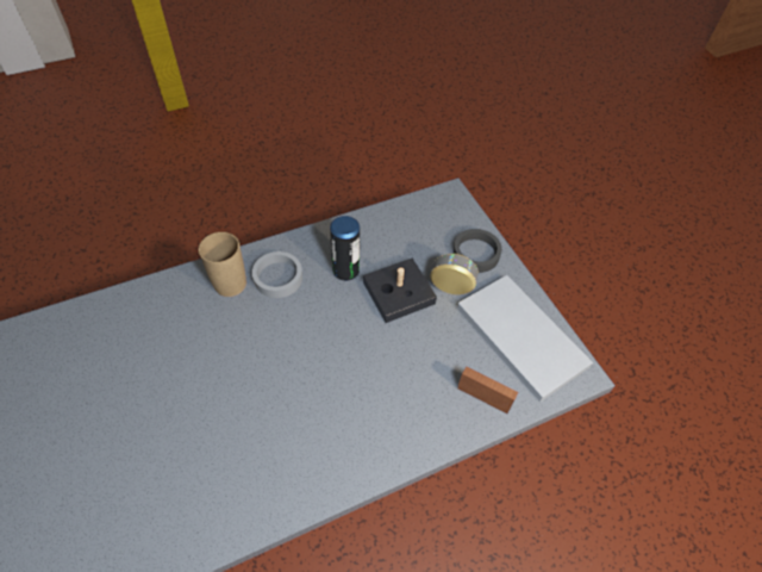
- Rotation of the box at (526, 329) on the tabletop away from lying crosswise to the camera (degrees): 56
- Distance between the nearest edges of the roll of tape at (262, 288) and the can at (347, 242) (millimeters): 58
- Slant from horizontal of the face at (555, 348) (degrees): 0
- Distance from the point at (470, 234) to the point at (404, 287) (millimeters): 199
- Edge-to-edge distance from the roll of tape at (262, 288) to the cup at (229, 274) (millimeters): 13
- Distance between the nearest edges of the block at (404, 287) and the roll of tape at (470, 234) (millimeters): 86
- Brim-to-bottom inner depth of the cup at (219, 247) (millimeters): 106
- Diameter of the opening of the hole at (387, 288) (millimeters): 24
